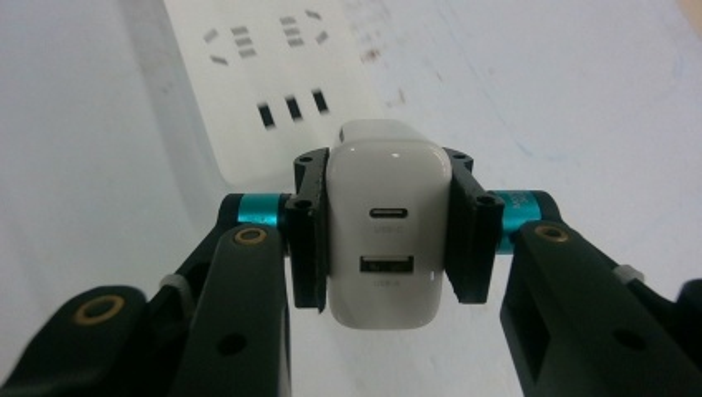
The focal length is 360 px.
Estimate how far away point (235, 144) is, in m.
0.170
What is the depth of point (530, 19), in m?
0.259
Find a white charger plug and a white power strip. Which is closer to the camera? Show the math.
White charger plug: at (388, 169), depth ≈ 9.3 cm
White power strip: at (282, 86), depth ≈ 18.0 cm
Comparison: 9.3 < 18.0
Closer to the camera: white charger plug
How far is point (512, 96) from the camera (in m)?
0.243
